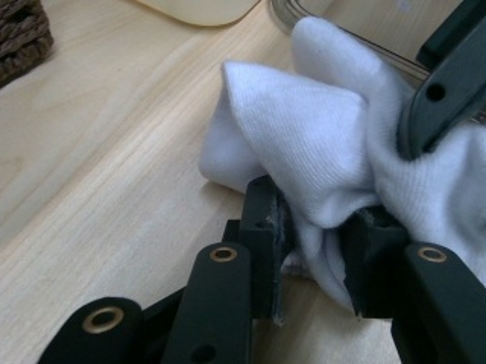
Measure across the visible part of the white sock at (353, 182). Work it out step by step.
Real span ≈ 5.1 cm
Endpoints: (304, 265), (410, 88)
Apparent span = √((410 - 304)² + (265 - 88)²) = 206 px
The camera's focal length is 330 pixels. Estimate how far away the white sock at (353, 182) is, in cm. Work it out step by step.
Distance from the camera = focal length · real span / apparent span = 330 · 5.1 / 206 = 8.2 cm
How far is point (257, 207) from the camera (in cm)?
7.6
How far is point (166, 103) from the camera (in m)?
0.133
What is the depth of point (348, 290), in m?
0.078
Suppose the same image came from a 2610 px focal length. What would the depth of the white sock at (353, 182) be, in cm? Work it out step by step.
Distance from the camera = focal length · real span / apparent span = 2610 · 5.1 / 206 = 64.6 cm
